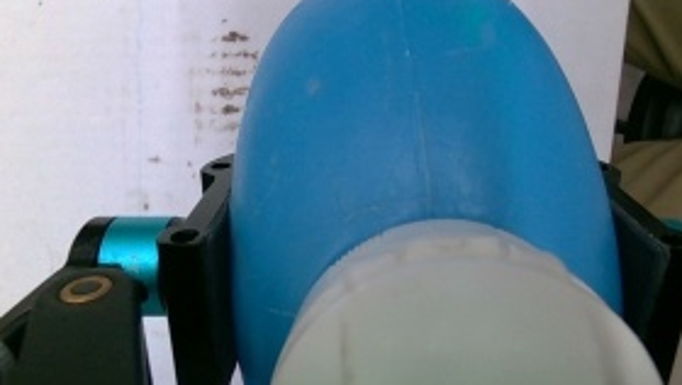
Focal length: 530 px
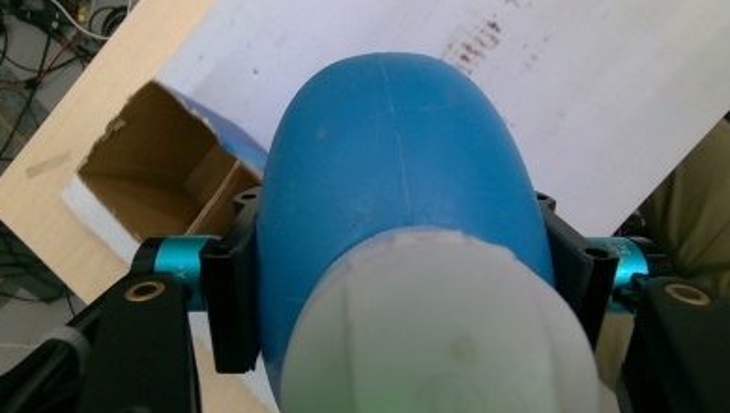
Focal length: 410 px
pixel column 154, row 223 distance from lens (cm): 33.6
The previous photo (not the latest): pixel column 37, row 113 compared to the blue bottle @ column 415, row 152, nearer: blue bottle @ column 415, row 152
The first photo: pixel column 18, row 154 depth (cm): 35.8
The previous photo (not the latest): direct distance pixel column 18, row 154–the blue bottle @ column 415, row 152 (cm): 36.0
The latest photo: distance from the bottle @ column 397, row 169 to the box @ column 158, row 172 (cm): 38.0
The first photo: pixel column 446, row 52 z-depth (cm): 8.8
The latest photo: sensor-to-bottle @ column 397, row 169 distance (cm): 8.9
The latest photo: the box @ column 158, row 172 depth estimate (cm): 40.1
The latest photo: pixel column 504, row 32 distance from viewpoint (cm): 43.8
